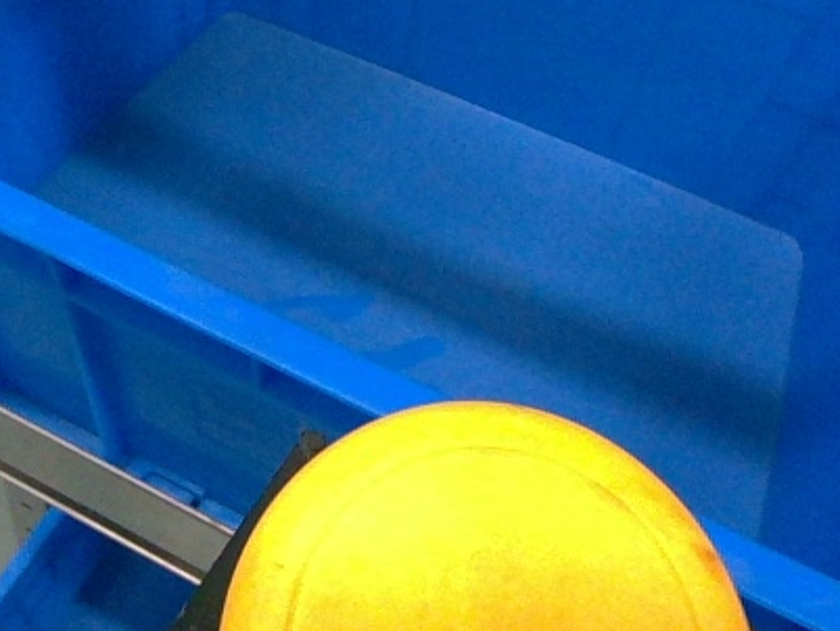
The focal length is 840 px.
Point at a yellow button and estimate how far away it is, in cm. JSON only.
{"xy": [490, 588], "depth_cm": 6.1}
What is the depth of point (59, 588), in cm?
75.9
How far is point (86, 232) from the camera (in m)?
0.232
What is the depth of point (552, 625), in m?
0.060
